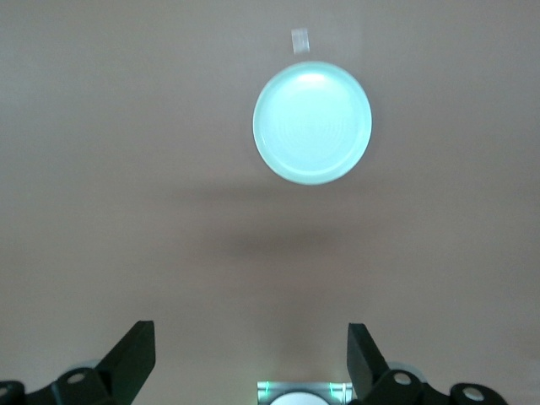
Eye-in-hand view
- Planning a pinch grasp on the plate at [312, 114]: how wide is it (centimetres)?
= 18.3
